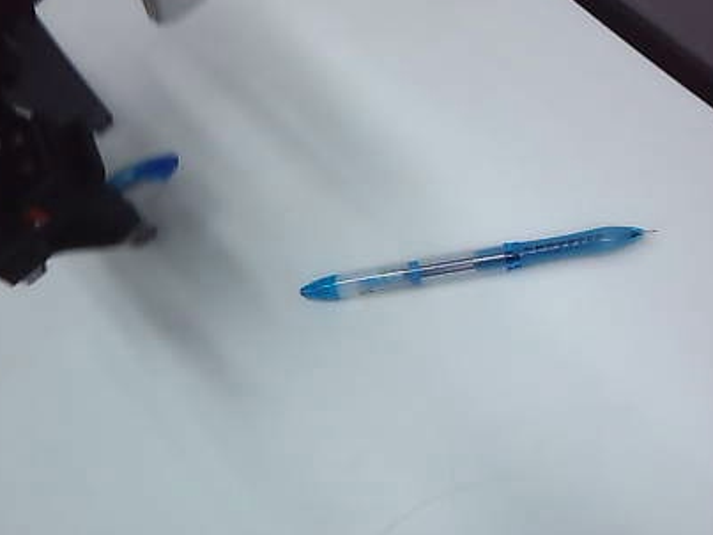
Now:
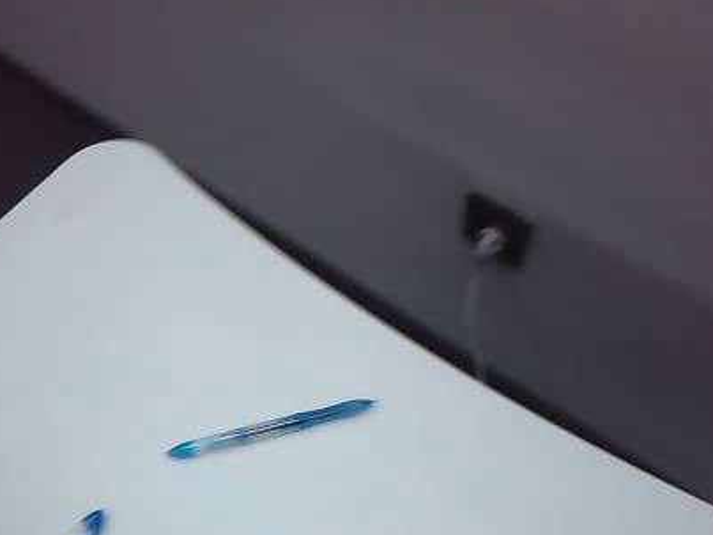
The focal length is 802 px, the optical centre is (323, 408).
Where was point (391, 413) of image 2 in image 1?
[672, 251]
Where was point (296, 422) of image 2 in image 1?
[507, 258]
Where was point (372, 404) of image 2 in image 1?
[642, 236]
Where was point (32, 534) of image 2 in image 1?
[117, 389]
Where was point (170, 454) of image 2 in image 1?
[304, 293]
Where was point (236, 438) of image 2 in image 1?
[406, 276]
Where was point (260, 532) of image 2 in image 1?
[429, 430]
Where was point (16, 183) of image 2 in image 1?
out of view
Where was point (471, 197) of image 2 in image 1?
out of view
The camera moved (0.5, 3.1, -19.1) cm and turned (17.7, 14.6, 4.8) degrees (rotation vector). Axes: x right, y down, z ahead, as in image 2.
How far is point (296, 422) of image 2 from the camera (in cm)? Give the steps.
Match in image 1: (507, 258)
Lens distortion: small
Corrected for the turn = (507, 258) rotated by (-17.7, -14.6, -4.8) degrees = (295, 504)
Disparity in y = 504 - 422 = 82 px
Pixels from centre = 504 - 408 = 96 px
Depth = (focal length · move down - pixels from centre · move ahead) / disparity = (802 · 3.1 - 96 · (-19.1)) / 82 = (2486.2 - (-1833.6)) / 82 = 4319.8 / 82 = 52.7 cm
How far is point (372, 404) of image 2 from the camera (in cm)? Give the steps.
Match in image 1: (642, 236)
Lens distortion: small
Corrected for the turn = (642, 236) rotated by (-17.7, -14.6, -4.8) degrees = (414, 475)
Disparity in y = 475 - 404 = 71 px
Pixels from centre = 475 - 408 = 67 px
Depth = (focal length · move down - pixels from centre · move ahead) / disparity = (802 · 3.1 - 67 · (-19.1)) / 71 = (2486.2 - (-1279.7)) / 71 = 3765.9 / 71 = 53.0 cm
